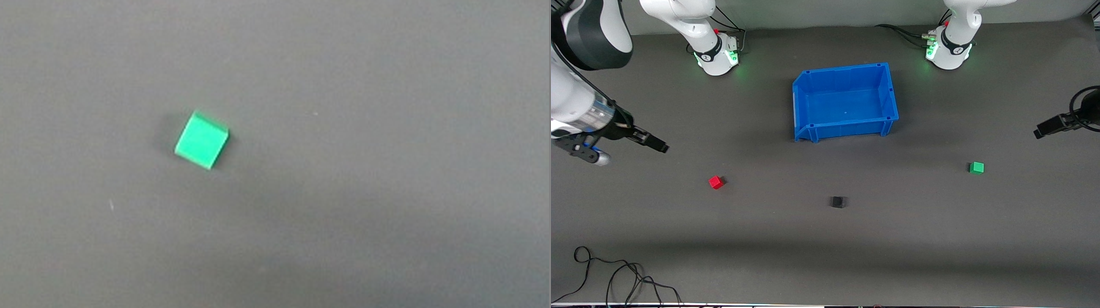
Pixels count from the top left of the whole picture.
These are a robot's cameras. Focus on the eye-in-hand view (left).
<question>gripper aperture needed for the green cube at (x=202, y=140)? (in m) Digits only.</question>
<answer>0.039</answer>
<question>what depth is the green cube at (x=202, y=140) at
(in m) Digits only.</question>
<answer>0.567</answer>
